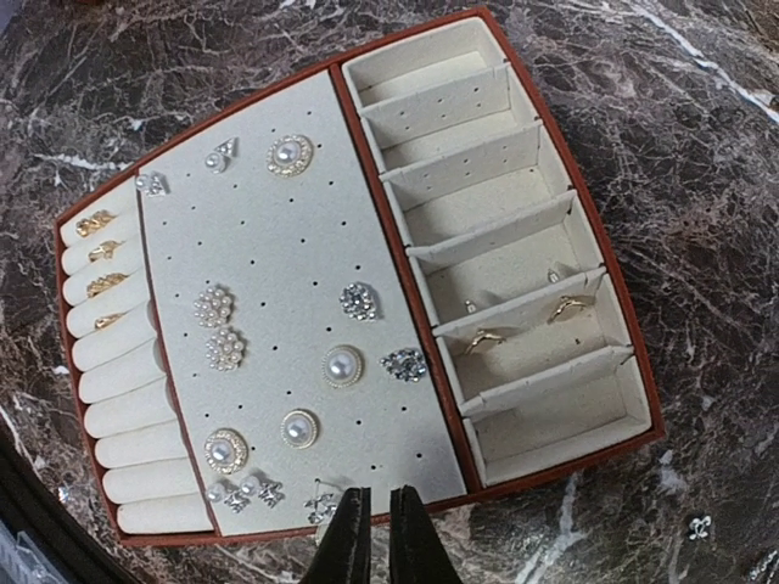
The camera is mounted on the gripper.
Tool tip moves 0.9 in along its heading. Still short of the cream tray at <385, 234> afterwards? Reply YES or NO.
YES.
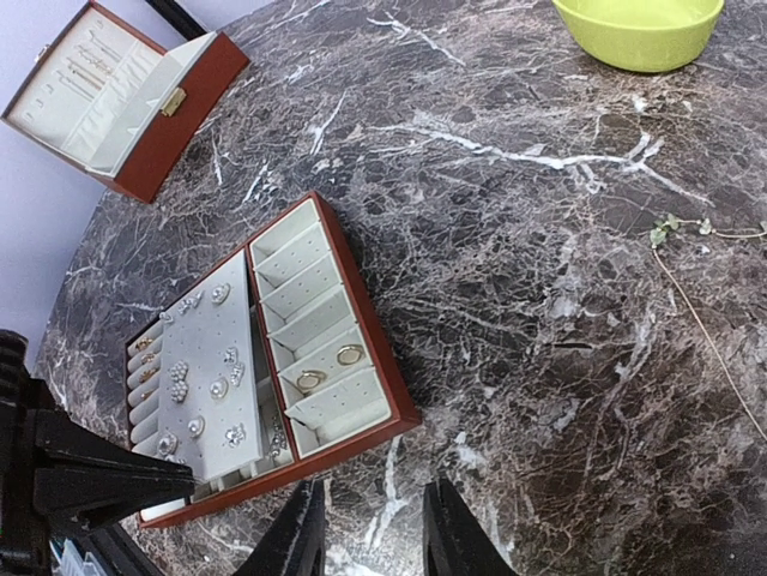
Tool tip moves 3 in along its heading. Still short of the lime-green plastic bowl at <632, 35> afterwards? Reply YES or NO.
YES.
